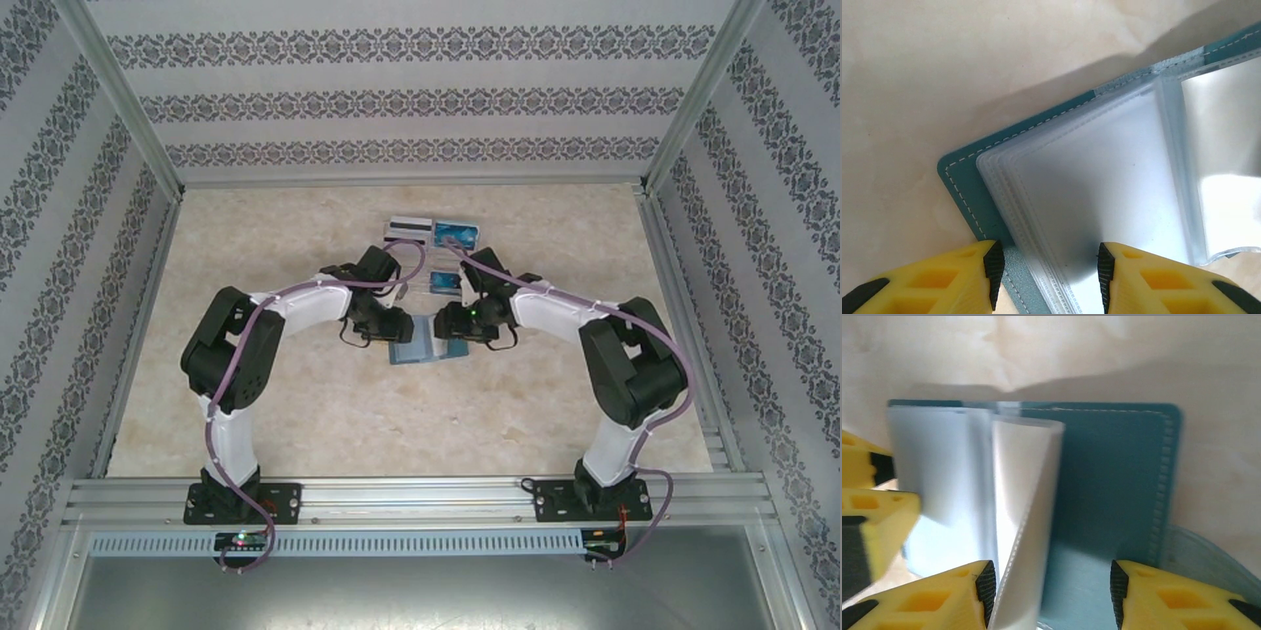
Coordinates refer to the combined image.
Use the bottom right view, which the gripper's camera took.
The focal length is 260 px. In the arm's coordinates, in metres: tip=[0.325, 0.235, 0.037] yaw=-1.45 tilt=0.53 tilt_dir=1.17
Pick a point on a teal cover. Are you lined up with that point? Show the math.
Teal cover: at (1110, 479)
Spot straight below the gripper: (1070, 553)
Error right in the image ≈ 0.016 m
Error up in the image ≈ 0.033 m
Image right, in the arm's axes = (cos(yaw), sin(yaw)) = (cos(-1.45), sin(-1.45)) = (0.121, -0.993)
Image up, in the arm's axes = (-sin(yaw), cos(yaw)) = (0.993, 0.121)
Move = error right · image right + error up · image up = 0.016 · (0.121, -0.993) + 0.033 · (0.993, 0.121) = (0.035, -0.012) m
New position = tip + move = (0.325, 0.235) + (0.035, -0.012) = (0.360, 0.223) m
Distance to move = √(0.035² + (-0.012)²) = 0.037 m
Lined up (within 0.02 m)? 0.037 ≥ 0.02, so no
